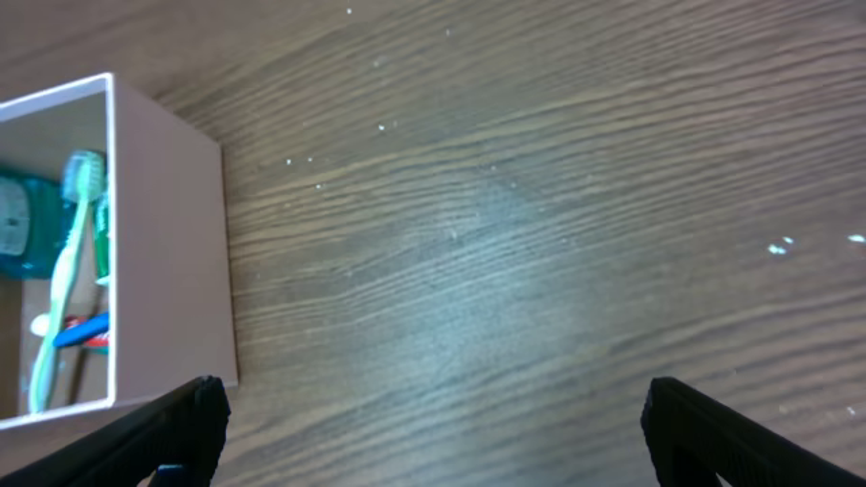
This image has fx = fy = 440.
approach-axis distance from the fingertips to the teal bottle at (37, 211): 22.9 cm.
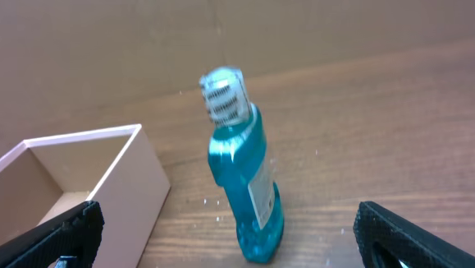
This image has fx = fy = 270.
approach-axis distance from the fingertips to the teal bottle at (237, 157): 8.4 cm.
